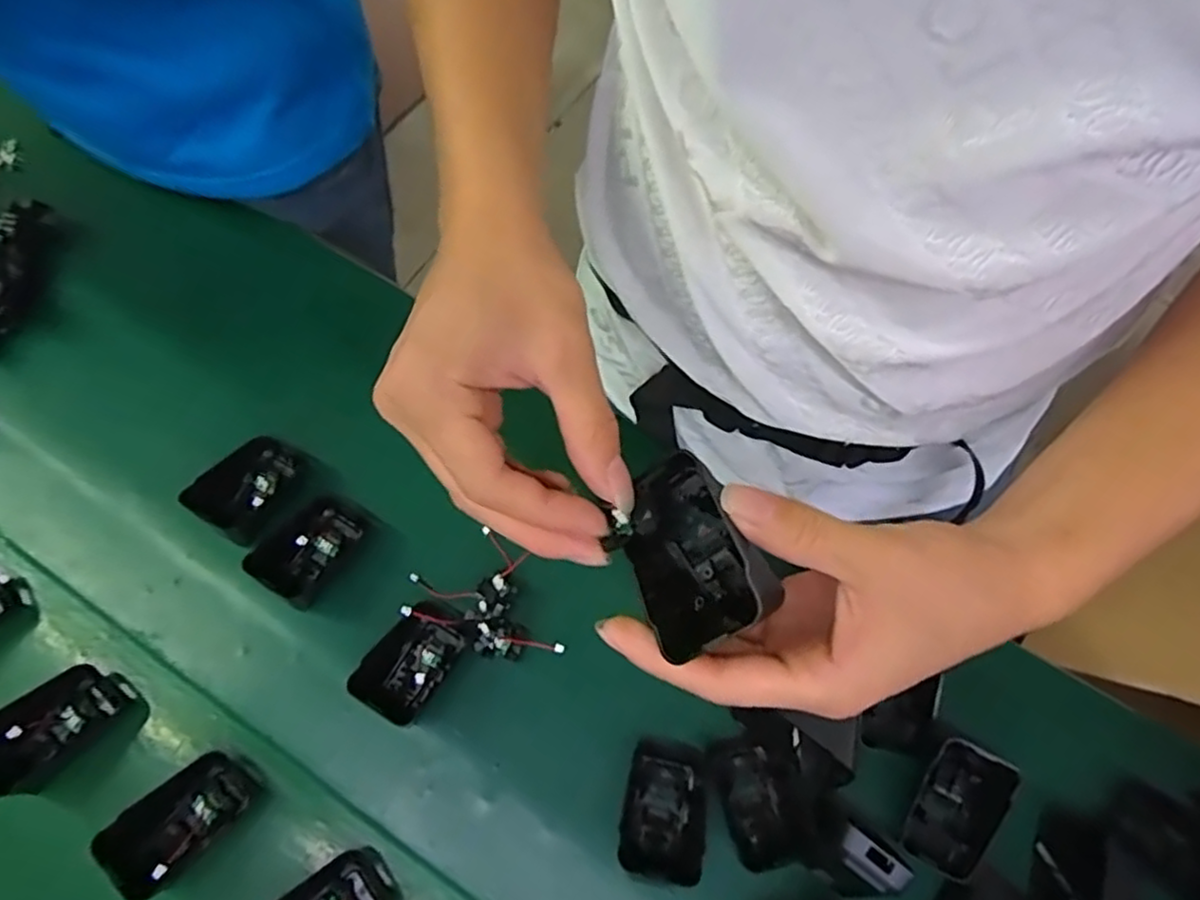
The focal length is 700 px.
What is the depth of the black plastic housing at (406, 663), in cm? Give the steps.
Opposite edges: (448, 606), (374, 710)
Real size ≈ 7.6 cm
Apparent size = √((448 − 374)² + (710 − 606)²) = 128 px
Distance from the camera = focal length × real size ÷ apparent size = 700 × 7.6 ÷ 128 = 41.6 cm
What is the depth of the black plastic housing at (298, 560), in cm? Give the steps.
Opposite edges: (344, 501), (269, 589)
Real size ≈ 7.3 cm
Apparent size = √((344 − 269)² + (589 − 501)²) = 116 px
Distance from the camera = focal length × real size ÷ apparent size = 700 × 7.3 ÷ 116 = 44.1 cm
